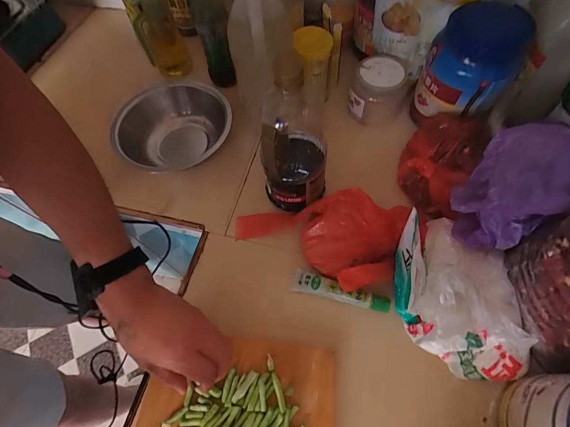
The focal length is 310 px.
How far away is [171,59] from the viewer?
67.3 cm

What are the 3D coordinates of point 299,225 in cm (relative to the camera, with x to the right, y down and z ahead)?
(2.3, 1.7, 49.7)

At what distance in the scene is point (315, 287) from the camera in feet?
1.53

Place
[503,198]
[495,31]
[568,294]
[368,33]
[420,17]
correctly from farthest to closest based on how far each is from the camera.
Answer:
[368,33], [420,17], [495,31], [503,198], [568,294]

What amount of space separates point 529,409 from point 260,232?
392 mm

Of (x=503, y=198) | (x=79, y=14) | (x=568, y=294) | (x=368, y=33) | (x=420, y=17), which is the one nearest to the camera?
(x=568, y=294)

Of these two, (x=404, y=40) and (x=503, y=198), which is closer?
(x=503, y=198)

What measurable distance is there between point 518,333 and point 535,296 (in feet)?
0.16

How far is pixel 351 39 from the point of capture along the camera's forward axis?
0.70 metres

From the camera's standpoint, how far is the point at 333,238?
0.47 metres

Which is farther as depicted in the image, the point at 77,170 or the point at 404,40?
the point at 404,40

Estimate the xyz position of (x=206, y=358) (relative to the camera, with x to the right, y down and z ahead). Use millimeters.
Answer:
(-88, 162, 366)

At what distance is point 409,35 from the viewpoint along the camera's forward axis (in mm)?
547

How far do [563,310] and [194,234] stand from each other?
1.818 ft

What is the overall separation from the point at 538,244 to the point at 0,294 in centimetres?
77.2

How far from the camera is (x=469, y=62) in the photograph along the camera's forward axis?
0.47 metres

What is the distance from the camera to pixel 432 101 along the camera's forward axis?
1.783ft

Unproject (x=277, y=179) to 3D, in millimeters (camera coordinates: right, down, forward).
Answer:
(-10, -51, 462)

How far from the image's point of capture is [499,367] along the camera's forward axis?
0.40 meters

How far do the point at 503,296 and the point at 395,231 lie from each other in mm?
154

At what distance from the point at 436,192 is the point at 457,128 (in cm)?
10.8

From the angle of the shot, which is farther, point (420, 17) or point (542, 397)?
point (420, 17)

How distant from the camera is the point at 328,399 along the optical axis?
408 millimetres
